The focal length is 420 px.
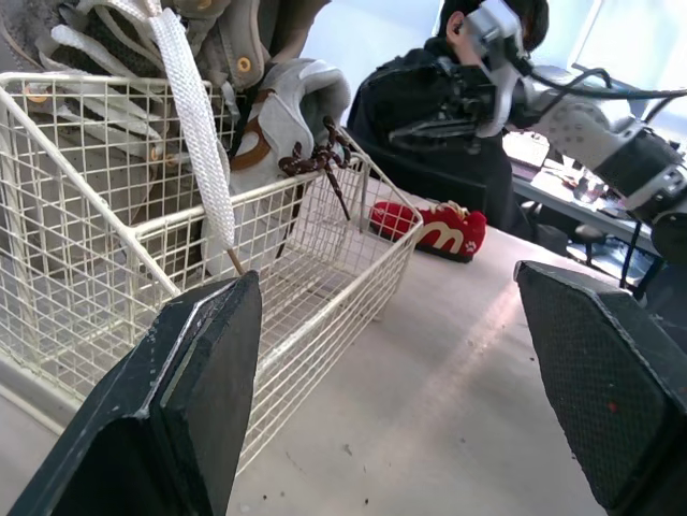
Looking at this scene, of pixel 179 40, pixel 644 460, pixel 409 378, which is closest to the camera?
pixel 644 460

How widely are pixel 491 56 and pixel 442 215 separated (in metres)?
0.242

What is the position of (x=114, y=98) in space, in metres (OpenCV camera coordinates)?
(-0.136, -0.093, 0.244)

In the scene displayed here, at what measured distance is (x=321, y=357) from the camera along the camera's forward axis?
31.5 cm

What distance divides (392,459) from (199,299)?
0.227 metres

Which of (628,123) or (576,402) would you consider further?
(628,123)

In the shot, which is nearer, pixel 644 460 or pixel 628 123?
pixel 644 460

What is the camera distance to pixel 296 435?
0.859 feet

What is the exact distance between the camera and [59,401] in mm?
232

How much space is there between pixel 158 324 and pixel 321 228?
1.213ft

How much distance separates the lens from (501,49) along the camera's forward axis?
1.131 feet

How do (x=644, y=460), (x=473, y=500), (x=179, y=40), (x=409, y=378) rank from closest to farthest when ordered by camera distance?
(x=644, y=460) → (x=179, y=40) → (x=473, y=500) → (x=409, y=378)

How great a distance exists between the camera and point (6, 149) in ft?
0.615

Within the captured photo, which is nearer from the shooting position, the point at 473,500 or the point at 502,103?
the point at 473,500

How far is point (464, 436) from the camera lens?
0.968 feet

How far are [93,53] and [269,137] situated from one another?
107 mm

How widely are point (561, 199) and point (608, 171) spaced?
2.935 feet

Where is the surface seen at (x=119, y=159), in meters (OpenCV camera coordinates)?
(-0.144, -0.062, 0.266)

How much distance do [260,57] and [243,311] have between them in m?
0.232

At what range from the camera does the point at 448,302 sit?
467mm

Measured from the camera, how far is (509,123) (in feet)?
1.266

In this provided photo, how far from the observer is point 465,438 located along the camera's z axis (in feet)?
0.968

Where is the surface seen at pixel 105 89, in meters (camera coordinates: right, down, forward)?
(-0.136, -0.095, 0.236)
